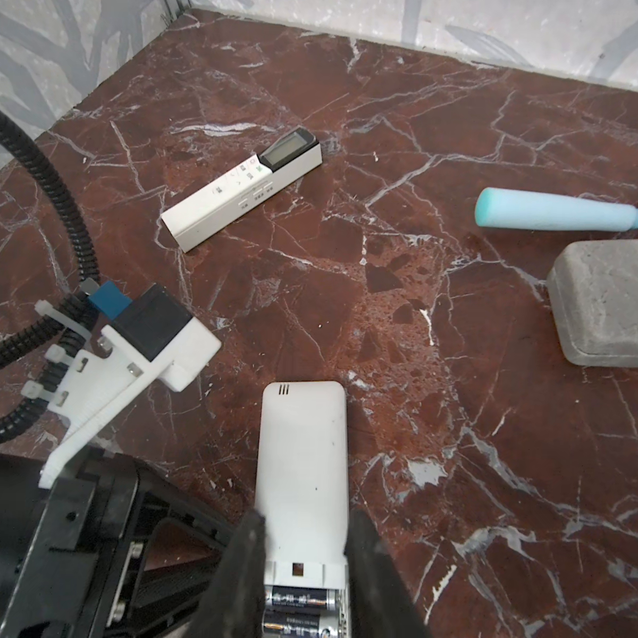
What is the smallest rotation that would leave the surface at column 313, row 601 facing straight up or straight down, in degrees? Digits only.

8

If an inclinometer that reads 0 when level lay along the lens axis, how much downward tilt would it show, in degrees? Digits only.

61

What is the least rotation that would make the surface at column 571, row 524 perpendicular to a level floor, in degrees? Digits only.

90

